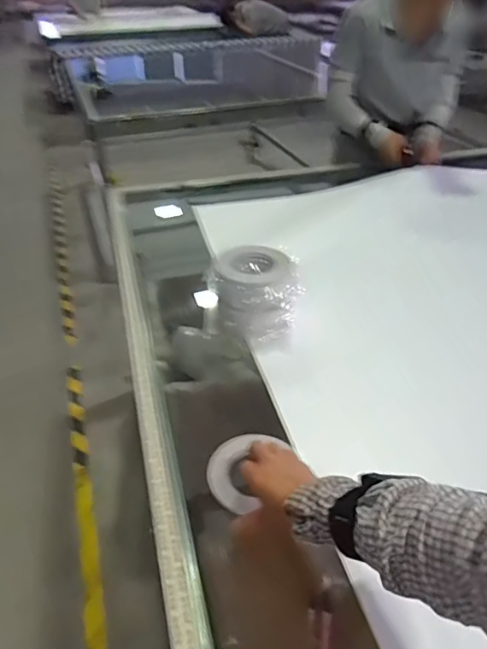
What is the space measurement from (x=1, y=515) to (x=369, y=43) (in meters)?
1.710

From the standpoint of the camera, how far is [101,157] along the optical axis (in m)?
2.156

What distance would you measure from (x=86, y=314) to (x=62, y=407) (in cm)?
61.4

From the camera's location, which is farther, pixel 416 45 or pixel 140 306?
pixel 416 45

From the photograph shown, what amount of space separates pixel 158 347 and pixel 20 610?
74.6cm

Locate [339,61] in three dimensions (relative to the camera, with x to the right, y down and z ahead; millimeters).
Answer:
(304, -830, 1550)

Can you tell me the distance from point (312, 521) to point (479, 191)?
1.206 meters

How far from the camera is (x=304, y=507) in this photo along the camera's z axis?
0.486 meters

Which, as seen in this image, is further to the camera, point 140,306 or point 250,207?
point 250,207

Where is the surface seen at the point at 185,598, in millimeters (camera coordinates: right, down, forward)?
(-63, 300, 538)

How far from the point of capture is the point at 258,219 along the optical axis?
1508 millimetres

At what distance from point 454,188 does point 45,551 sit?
5.079 feet

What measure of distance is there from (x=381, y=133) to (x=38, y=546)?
1.549 m

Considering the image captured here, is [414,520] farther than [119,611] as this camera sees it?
No

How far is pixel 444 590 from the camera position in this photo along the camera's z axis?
365 mm

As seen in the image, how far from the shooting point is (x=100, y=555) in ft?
4.594

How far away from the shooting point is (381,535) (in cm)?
40.4

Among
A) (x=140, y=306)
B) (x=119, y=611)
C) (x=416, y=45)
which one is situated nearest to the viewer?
(x=140, y=306)

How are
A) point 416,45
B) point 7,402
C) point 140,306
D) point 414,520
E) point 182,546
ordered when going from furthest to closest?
point 7,402
point 416,45
point 140,306
point 182,546
point 414,520

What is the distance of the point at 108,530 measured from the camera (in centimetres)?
144.9

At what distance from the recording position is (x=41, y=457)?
59.28 inches

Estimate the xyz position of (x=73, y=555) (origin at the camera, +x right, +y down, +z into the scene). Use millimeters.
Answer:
(-482, 657, 1395)

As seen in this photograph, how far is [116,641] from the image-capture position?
4.008 feet
